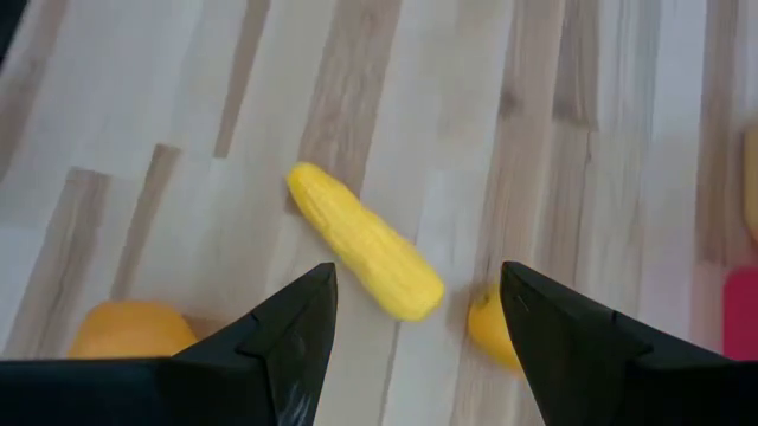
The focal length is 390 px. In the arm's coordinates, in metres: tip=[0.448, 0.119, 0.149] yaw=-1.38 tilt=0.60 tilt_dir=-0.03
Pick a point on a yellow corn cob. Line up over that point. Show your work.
Yellow corn cob: pixel (380, 256)
Spot straight below the gripper: (372, 291)
Error right in the image ≈ 0.003 m
Error up in the image ≈ 0.020 m
Image right, in the arm's axes = (cos(yaw), sin(yaw)) = (cos(-1.38), sin(-1.38)) = (0.190, -0.982)
Image up, in the arm's axes = (-sin(yaw), cos(yaw)) = (0.982, 0.190)
Move = error right × image right + error up × image up = 0.003 × (0.190, -0.982) + 0.020 × (0.982, 0.190) = (0.020, 0.001) m
New position = tip + move = (0.448, 0.119) + (0.020, 0.001) = (0.468, 0.120) m
Distance to move = √(0.020² + 0.001²) = 0.02002 m
Lined up before moving (within 0.02 m)? 0.02002 ≥ 0.02, so no
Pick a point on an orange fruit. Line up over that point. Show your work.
Orange fruit: pixel (133, 329)
Spot straight below the gripper: (372, 291)
Error right in the image ≈ -0.119 m
Error up in the image ≈ -0.020 m
Image right, in the arm's axes = (cos(yaw), sin(yaw)) = (cos(-1.38), sin(-1.38)) = (0.190, -0.982)
Image up, in the arm's axes = (-sin(yaw), cos(yaw)) = (0.982, 0.190)
Move = error right × image right + error up × image up = -0.119 × (0.190, -0.982) + (-0.020) × (0.982, 0.190) = (-0.042, 0.113) m
New position = tip + move = (0.448, 0.119) + (-0.042, 0.113) = (0.406, 0.232) m
Distance to move = √((-0.042)² + 0.113²) = 0.121 m
Lined up before moving (within 0.02 m)? 0.121 ≥ 0.02, so no
